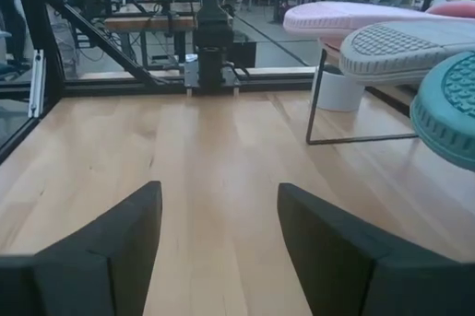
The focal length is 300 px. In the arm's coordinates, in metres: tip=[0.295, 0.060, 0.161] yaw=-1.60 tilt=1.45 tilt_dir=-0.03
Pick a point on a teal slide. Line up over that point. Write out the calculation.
Teal slide: pixel (457, 109)
Where the gripper would land: below the picture
Gap right in the picture ≈ 0.100 m
Gap up in the picture ≈ 0.031 m
Picture right, in the arm's axes = (cos(yaw), sin(yaw)) = (cos(-1.60), sin(-1.60)) = (-0.029, -1.000)
Picture up, in the arm's axes = (-sin(yaw), cos(yaw)) = (1.000, -0.029)
Move = gap right × picture right + gap up × picture up = 0.100 × (-0.029, -1.000) + 0.031 × (1.000, -0.029) = (0.028, -0.101) m
Goal = tip + move = (0.295, 0.060) + (0.028, -0.101) = (0.323, -0.041) m
Distance to move = √(0.028² + (-0.101)²) = 0.105 m
Already lined up (within 0.02 m)? 0.105 ≥ 0.02, so no
